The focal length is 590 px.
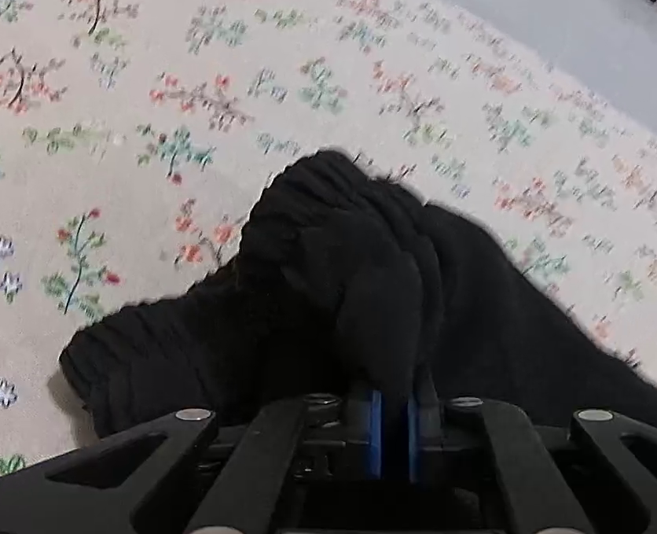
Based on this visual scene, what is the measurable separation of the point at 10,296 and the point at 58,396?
0.152 ft

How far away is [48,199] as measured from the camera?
9.26 inches

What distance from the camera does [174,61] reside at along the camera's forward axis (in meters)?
0.32

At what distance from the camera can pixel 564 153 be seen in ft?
1.32

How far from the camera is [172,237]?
24.9 cm

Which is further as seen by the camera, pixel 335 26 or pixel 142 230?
pixel 335 26

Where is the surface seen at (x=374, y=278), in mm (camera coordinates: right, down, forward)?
(12, 3, 149)

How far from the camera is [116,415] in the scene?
16.7 centimetres

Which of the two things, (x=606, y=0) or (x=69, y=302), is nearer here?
(x=69, y=302)

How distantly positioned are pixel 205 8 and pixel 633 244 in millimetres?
336

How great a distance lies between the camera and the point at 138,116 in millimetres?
286

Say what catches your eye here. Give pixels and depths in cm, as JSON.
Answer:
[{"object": "floral sheet", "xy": [111, 108], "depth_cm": 28.3}]

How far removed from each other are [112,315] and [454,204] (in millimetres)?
207

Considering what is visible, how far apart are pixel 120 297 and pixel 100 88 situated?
135mm

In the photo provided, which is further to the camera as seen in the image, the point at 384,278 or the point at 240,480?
the point at 384,278

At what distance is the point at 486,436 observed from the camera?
8.8 cm

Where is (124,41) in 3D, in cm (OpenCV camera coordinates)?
(-12.6, -13.4, 32.1)

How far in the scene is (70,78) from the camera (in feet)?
0.94
